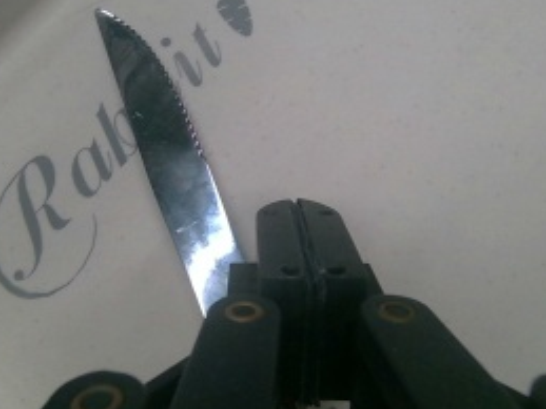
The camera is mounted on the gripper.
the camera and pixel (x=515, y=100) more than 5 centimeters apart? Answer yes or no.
Yes.

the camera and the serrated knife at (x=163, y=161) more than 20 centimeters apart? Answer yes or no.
No.

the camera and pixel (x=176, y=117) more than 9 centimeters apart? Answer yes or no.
Yes.

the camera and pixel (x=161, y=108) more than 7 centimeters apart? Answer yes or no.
Yes.

